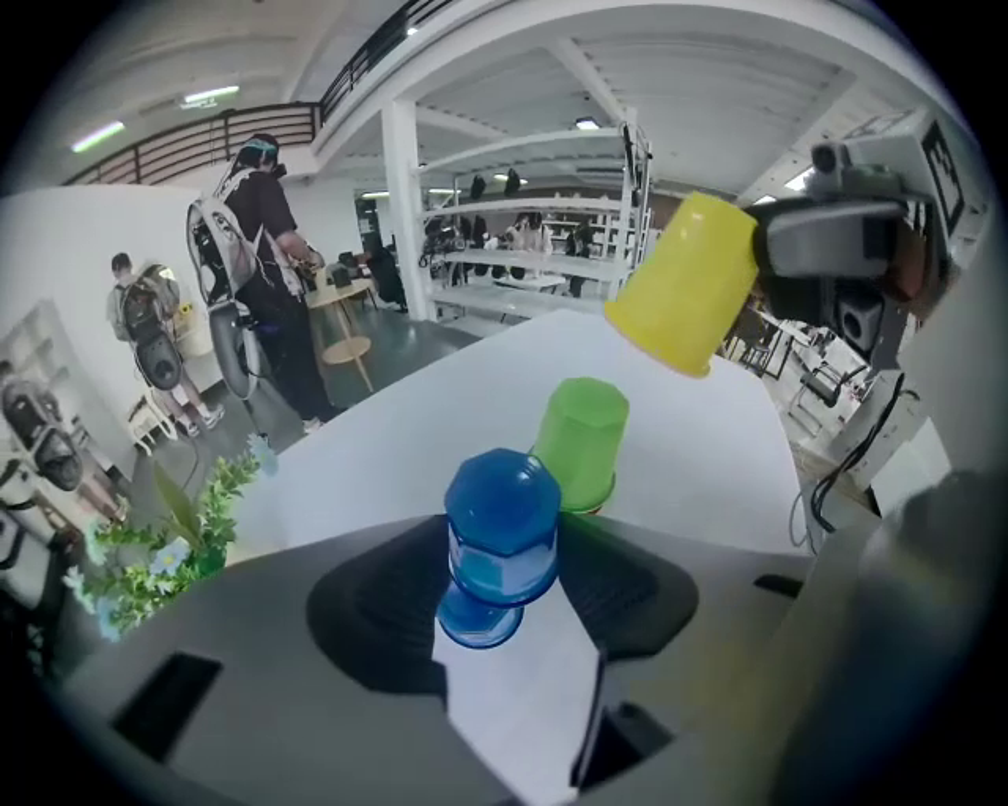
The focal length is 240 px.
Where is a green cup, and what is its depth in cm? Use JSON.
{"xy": [583, 427], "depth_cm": 12.2}
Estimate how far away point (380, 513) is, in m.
0.232
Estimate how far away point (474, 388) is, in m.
0.408
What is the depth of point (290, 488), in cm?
24.3
